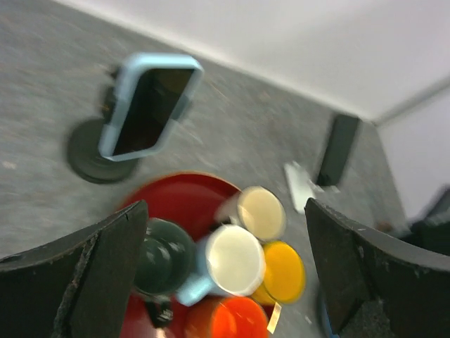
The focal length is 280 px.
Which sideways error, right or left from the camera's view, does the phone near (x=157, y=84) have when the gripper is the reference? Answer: left
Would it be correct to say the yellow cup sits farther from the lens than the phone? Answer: yes
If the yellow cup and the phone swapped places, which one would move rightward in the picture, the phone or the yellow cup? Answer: the phone
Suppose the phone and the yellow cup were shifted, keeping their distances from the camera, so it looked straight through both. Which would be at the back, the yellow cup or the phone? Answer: the yellow cup
